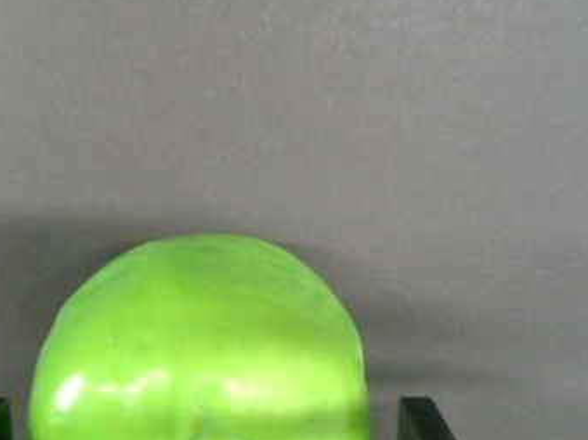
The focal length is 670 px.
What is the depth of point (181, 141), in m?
0.18
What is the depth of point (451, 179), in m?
0.19
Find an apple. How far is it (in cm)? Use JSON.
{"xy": [198, 427], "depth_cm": 12.2}
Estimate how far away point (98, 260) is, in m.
0.19
